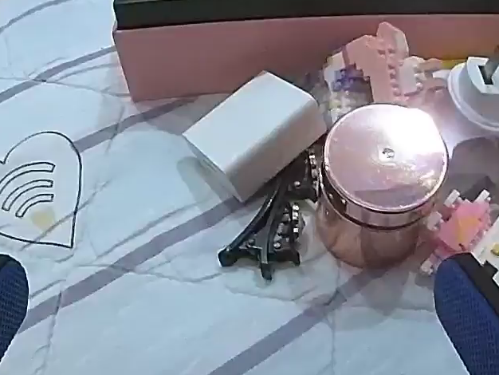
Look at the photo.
### If I want to set a napkin beside the white plug adapter on the side away from the pink brick model, which side of the white plug adapter is that in the image, left or right?
Right.

### Suppose the white rectangular block at pixel (259, 134) stays put and the white plug adapter is blown away from it. Would the white plug adapter drift to the right in the photo?
Yes.

### If the rose-gold round tin at pixel (379, 186) were nudged toward the picture's centre line, which way would it travel, right or left?
Left.

### Using the usual image convention with the origin at the top-left corner, which has a greater row index: the white plug adapter or the black hair clip?
The black hair clip.

### Should I tell a person facing the camera to turn to their right from the black hair clip to find the pink brick model?
No.

